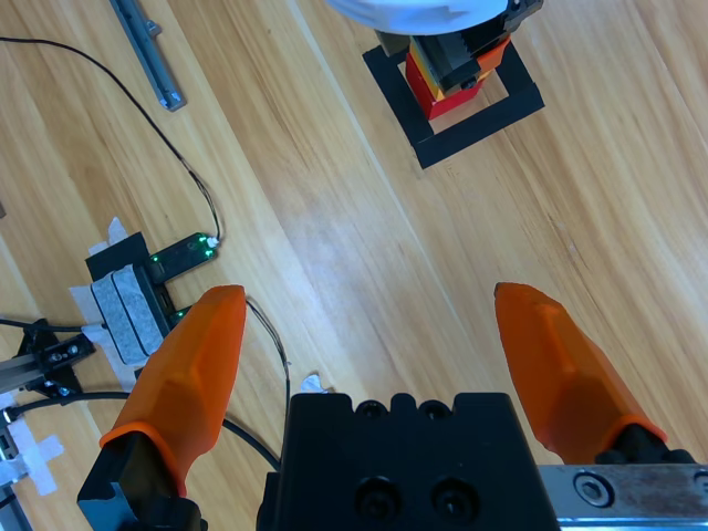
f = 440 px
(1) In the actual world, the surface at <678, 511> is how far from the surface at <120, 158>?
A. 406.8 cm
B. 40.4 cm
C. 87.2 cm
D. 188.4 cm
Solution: B
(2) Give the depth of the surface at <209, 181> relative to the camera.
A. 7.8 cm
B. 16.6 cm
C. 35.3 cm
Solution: C
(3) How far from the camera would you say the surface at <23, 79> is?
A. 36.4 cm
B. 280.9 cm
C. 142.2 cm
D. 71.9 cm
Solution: A
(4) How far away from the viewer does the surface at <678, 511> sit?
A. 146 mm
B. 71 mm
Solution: B
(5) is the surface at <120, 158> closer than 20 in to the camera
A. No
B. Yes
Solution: B
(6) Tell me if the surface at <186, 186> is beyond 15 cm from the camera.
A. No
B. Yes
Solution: B
